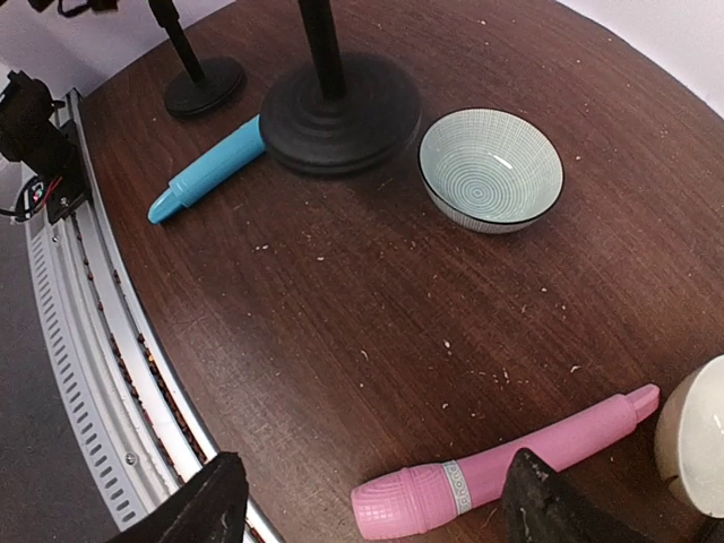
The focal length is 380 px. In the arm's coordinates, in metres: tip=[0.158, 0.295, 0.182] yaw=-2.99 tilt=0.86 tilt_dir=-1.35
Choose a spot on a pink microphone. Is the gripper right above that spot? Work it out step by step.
Pink microphone: at (411, 500)
Going straight down, the gripper lands at: (393, 452)
Offset right in the picture ≈ 0.012 m
Offset up in the picture ≈ -0.029 m
Picture right, in the arm's axes = (cos(yaw), sin(yaw)) = (cos(-2.99), sin(-2.99)) = (-0.989, -0.151)
Picture up, in the arm's axes = (-sin(yaw), cos(yaw)) = (0.151, -0.989)
Move = offset right × picture right + offset up × picture up = 0.012 × (-0.989, -0.151) + (-0.029) × (0.151, -0.989) = (-0.016, 0.027) m
Target = tip + move = (0.158, 0.295) + (-0.016, 0.027) = (0.142, 0.322) m
Length of the move = √((-0.016)² + 0.027²) = 0.031 m
Lined up (within 0.02 m)? 0.031 ≥ 0.02, so no
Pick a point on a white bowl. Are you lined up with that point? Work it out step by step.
White bowl: at (491, 169)
Going straight down, the gripper lands at: (393, 452)
Offset right in the picture ≈ 0.094 m
Offset up in the picture ≈ 0.221 m
Picture right, in the arm's axes = (cos(yaw), sin(yaw)) = (cos(-2.99), sin(-2.99)) = (-0.989, -0.151)
Picture up, in the arm's axes = (-sin(yaw), cos(yaw)) = (0.151, -0.989)
Move = offset right × picture right + offset up × picture up = 0.094 × (-0.989, -0.151) + 0.221 × (0.151, -0.989) = (-0.060, -0.233) m
Target = tip + move = (0.158, 0.295) + (-0.060, -0.233) = (0.098, 0.062) m
Length of the move = √((-0.060)² + (-0.233)²) = 0.241 m
Lined up (within 0.02 m)? 0.241 ≥ 0.02, so no
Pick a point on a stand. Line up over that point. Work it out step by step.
Stand: at (341, 115)
Going straight down, the gripper lands at: (393, 452)
Offset right in the picture ≈ -0.024 m
Offset up in the picture ≈ 0.206 m
Picture right, in the arm's axes = (cos(yaw), sin(yaw)) = (cos(-2.99), sin(-2.99)) = (-0.989, -0.151)
Picture up, in the arm's axes = (-sin(yaw), cos(yaw)) = (0.151, -0.989)
Move = offset right × picture right + offset up × picture up = -0.024 × (-0.989, -0.151) + 0.206 × (0.151, -0.989) = (0.055, -0.200) m
Target = tip + move = (0.158, 0.295) + (0.055, -0.200) = (0.213, 0.095) m
Length of the move = √(0.055² + (-0.200)²) = 0.207 m
Lined up already (within 0.02 m)? 0.207 ≥ 0.02, so no
